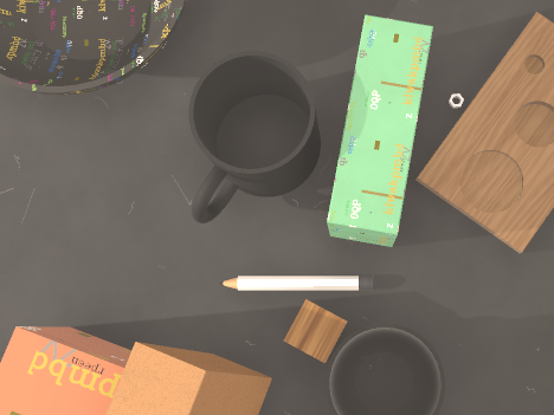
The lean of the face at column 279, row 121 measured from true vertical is 90°.
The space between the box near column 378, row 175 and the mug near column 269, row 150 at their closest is 2cm.
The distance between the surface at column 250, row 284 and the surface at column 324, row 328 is 7cm.
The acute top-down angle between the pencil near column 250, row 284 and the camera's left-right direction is 1°.
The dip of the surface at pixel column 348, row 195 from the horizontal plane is 0°.
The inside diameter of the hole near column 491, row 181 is 5cm.
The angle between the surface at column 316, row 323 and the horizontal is 0°.
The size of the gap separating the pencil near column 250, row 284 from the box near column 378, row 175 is 2cm.
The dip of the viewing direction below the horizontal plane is 81°.
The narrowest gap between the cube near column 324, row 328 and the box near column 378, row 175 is 5cm.
